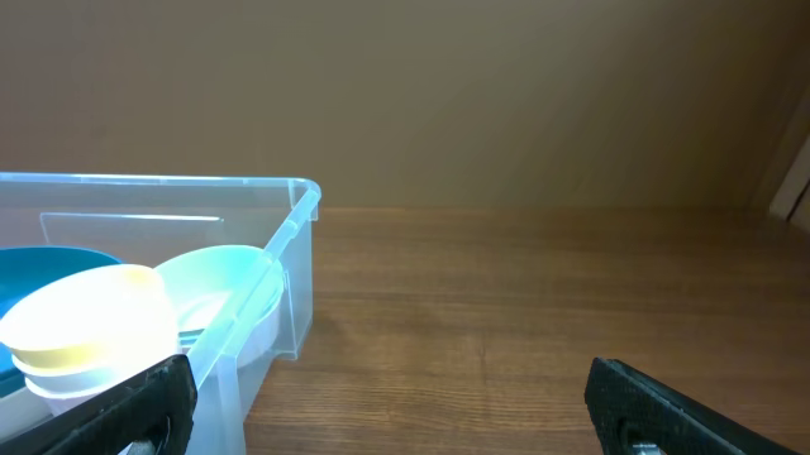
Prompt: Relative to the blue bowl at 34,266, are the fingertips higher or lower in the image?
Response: lower

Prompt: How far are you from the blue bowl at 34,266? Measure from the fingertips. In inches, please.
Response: 17.6 inches

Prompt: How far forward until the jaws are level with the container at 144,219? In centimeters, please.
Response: 28.4 centimeters

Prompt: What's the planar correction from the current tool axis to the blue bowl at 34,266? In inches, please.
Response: left by 13.6 inches and down by 4.8 inches

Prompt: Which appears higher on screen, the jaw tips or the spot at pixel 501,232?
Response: the spot at pixel 501,232

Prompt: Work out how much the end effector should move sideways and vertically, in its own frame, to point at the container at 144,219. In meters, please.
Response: left by 0.247 meters and down by 0.085 meters

